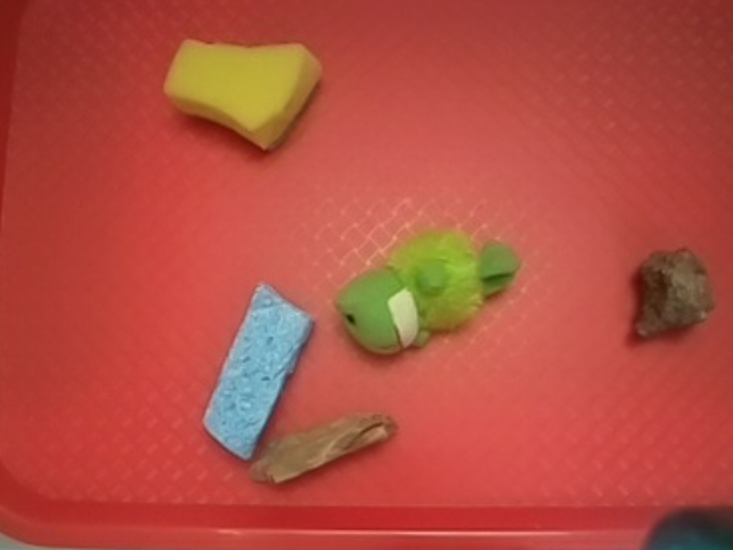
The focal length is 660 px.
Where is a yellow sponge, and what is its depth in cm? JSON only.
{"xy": [242, 90], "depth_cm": 26.7}
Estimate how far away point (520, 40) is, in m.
0.296
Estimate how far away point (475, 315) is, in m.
0.286
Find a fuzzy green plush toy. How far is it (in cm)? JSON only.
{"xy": [419, 293], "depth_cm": 25.7}
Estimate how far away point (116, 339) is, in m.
0.286
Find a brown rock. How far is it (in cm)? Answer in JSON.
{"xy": [672, 293], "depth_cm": 27.1}
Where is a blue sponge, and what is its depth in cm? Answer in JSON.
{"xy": [259, 369], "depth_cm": 26.7}
